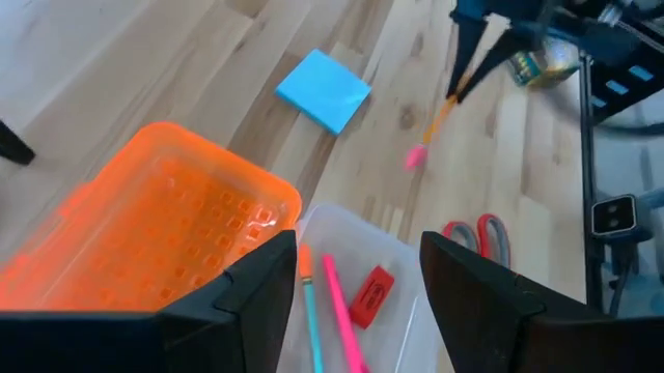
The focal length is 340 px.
Operator: State the distance between the gripper fingertips and the pink-red pen. Roughly is fine. Answer in a sentence.
Robot: The gap from the gripper tips to the pink-red pen is around 18 cm.
Operator: Along the gripper's forward direction, how far do the fingertips have left to the green pencil? Roughly is fine. Answer in a sentence.
Robot: The approach depth from the fingertips to the green pencil is about 12 cm.
Operator: Which direction, left or right, aligns the end effector with the red eraser? Answer in a sentence.
Robot: From the hand's current position, the red eraser is to the right.
Operator: Project the fingertip-to-red eraser vector onto the approach axis: how long is it? Roughly is fine. Answer in a sentence.
Robot: The red eraser lies ahead of the gripper tips, along the gripper axis, by 14 cm.
Operator: how far sideways is the green pencil from the tool tip
Roughly is fine. Answer in a sentence.
Robot: The side-to-side move that centers the gripper on the green pencil is 3 cm left.
